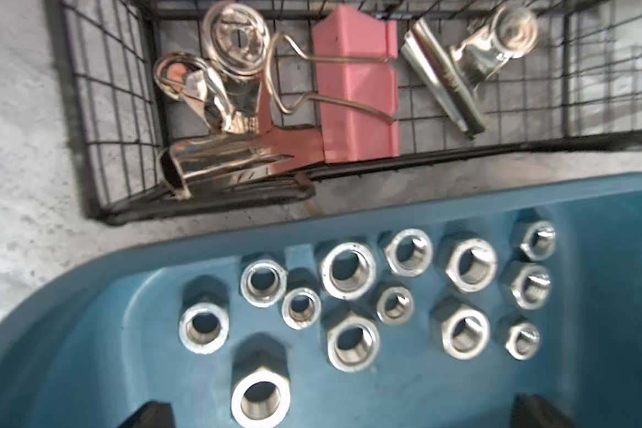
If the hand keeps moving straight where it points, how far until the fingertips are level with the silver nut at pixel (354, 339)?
Along the tool axis, the silver nut at pixel (354, 339) sits beyond the tool tip by 61 millimetres.
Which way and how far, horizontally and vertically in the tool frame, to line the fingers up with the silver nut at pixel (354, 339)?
To line the gripper up with the silver nut at pixel (354, 339) in its own frame, it should move 5 millimetres to the right and 40 millimetres down.
